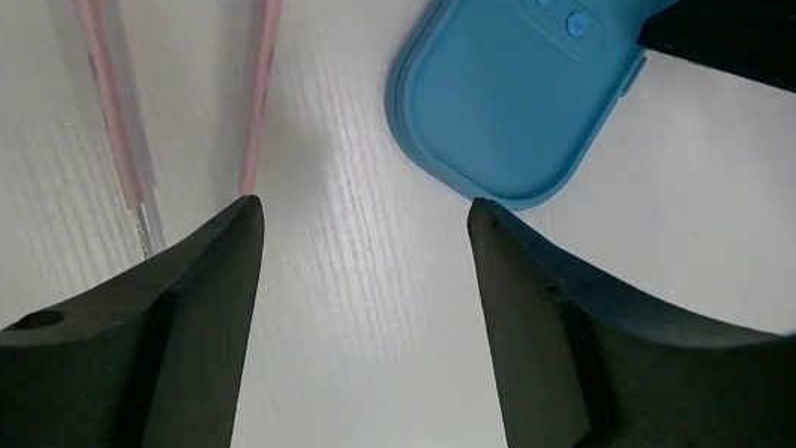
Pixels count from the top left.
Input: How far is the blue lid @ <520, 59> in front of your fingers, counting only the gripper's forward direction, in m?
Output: approximately 0.119m
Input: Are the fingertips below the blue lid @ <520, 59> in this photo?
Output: yes
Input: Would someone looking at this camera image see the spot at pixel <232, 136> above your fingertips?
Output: yes
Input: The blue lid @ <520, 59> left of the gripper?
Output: no
